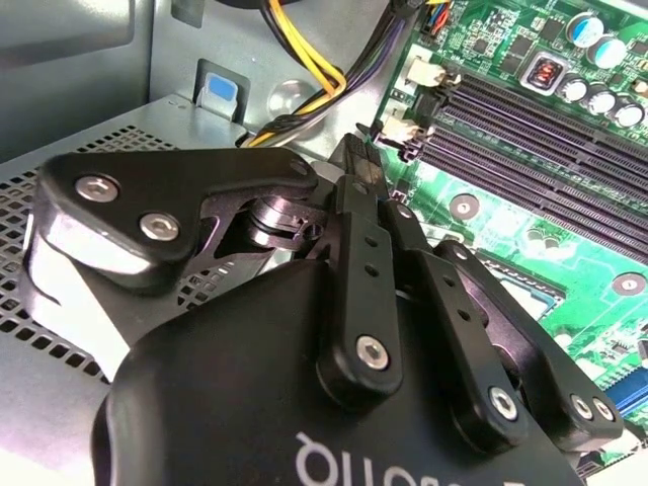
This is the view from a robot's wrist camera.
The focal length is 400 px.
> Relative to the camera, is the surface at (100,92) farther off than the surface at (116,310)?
Yes.
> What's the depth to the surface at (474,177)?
Around 0.157m.
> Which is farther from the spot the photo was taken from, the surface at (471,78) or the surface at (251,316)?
The surface at (471,78).
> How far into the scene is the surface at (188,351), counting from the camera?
Around 0.063m.
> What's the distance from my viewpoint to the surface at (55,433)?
Around 0.075m.
